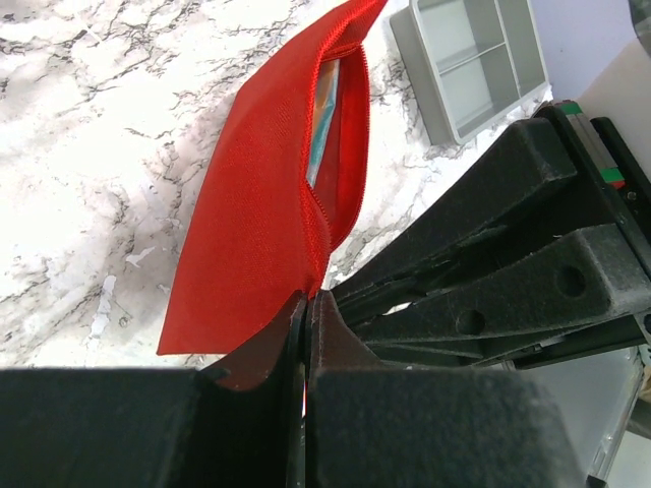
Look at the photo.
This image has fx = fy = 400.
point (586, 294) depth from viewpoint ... 9.5 cm
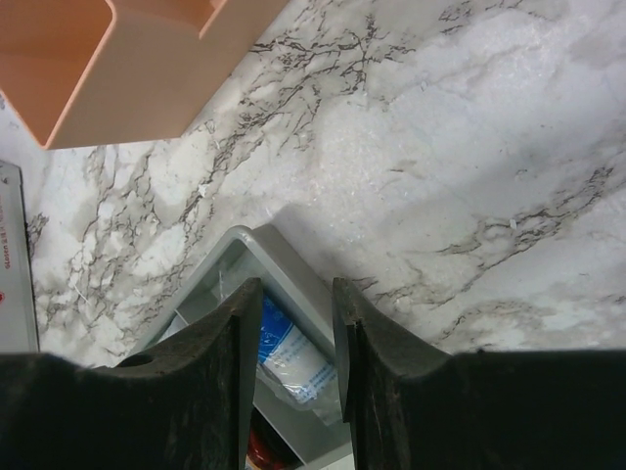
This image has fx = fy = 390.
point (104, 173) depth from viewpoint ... 29.9 cm
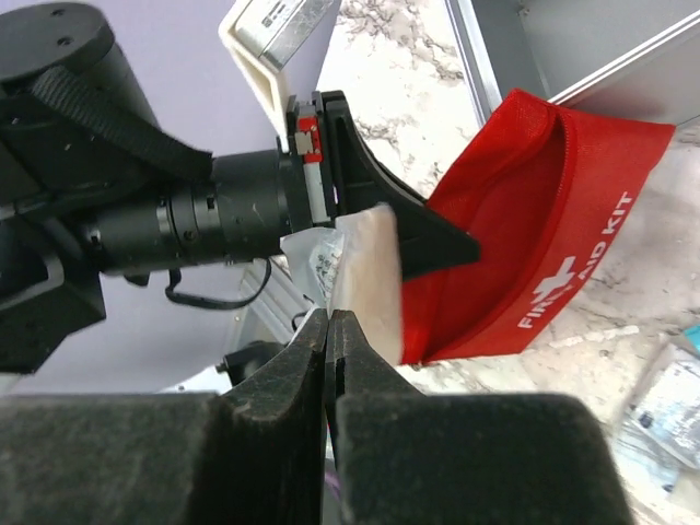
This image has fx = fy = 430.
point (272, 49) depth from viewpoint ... 16.5 cm
